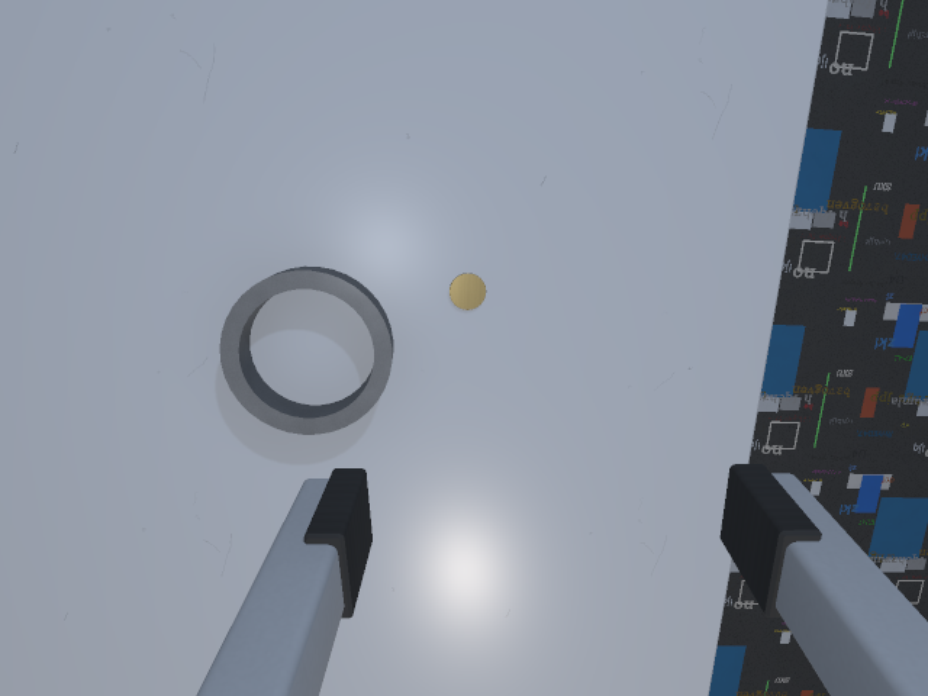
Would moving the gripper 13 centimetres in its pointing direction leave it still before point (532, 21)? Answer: yep
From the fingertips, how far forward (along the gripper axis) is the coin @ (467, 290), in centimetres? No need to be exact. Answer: 27 centimetres
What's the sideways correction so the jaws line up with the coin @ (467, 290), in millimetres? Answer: left by 19 millimetres
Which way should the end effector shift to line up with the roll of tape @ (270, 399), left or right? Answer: left
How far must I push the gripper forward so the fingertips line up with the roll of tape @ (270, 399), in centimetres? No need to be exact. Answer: 23 centimetres
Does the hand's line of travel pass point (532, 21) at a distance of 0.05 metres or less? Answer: nope
